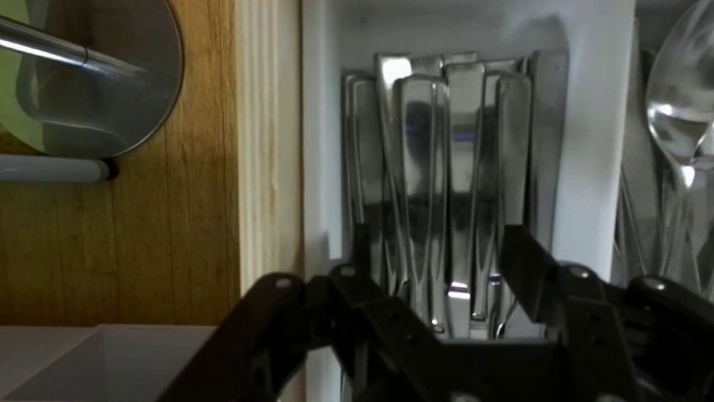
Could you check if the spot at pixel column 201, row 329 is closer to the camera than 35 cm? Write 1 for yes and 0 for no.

0

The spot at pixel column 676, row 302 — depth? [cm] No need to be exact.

11 cm.

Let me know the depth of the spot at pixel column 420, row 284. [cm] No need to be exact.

20 cm.

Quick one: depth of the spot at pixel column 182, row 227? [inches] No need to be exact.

37 in.

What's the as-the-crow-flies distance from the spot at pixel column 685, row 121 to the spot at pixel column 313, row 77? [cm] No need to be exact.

16 cm.

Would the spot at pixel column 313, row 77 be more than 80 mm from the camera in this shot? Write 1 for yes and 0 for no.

1

